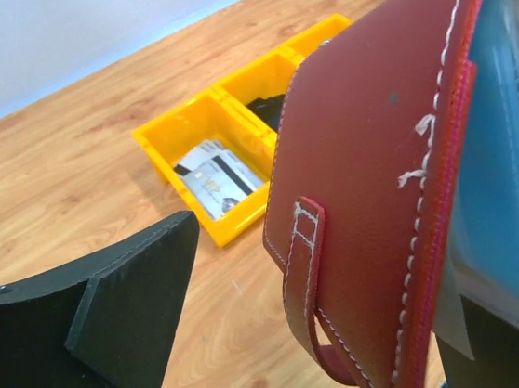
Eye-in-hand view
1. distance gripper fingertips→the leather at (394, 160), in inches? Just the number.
3.3
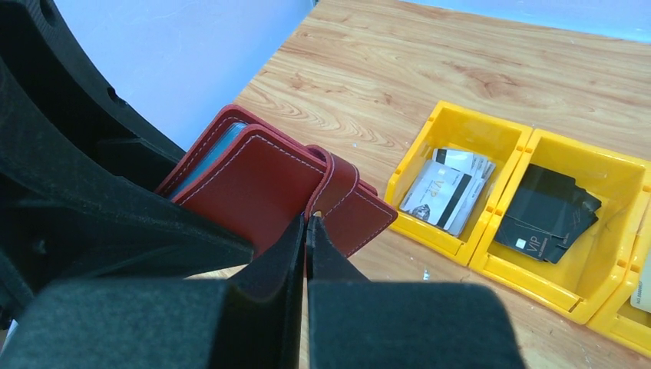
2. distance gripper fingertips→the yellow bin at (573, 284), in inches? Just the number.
14.9
